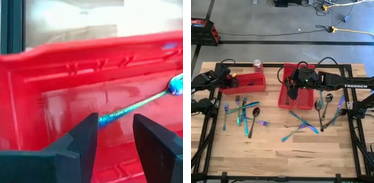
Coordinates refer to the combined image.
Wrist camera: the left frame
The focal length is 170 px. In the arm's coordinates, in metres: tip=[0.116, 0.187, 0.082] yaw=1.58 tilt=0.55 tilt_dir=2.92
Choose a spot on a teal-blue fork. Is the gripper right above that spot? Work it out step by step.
Teal-blue fork: at (156, 94)
Going straight down, the gripper lands at: (95, 122)
Gap right in the image ~ 0.078 m
Gap up in the image ~ 0.035 m
Image right, in the arm's axes = (cos(yaw), sin(yaw)) = (cos(1.58), sin(1.58)) = (-0.009, 1.000)
Image up, in the arm's axes = (-sin(yaw), cos(yaw)) = (-1.000, -0.009)
Move = gap right * image right + gap up * image up = 0.078 * (-0.009, 1.000) + 0.035 * (-1.000, -0.009) = (-0.036, 0.078) m
New position = tip + move = (0.116, 0.187) + (-0.036, 0.078) = (0.080, 0.265) m
Distance to move = sqrt((-0.036)**2 + 0.078**2) = 0.086 m
Lined up (within 0.02 m)? 0.086 >= 0.02, so no
